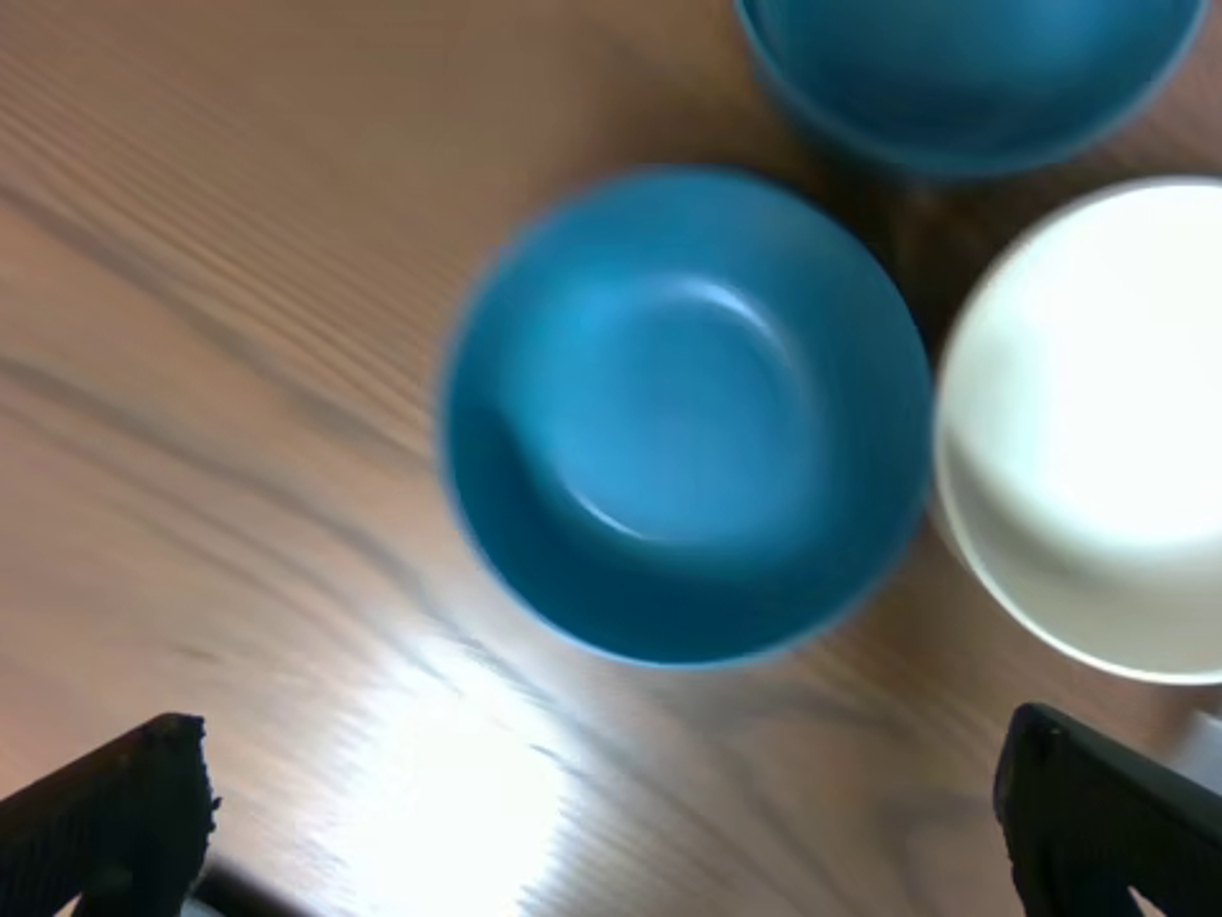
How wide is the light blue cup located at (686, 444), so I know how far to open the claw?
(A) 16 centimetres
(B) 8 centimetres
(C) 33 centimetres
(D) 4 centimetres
A
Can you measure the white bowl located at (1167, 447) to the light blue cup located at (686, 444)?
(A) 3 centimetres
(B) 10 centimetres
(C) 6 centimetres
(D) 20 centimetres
D
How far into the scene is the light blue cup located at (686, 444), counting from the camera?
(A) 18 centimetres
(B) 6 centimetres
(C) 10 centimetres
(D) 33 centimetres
D
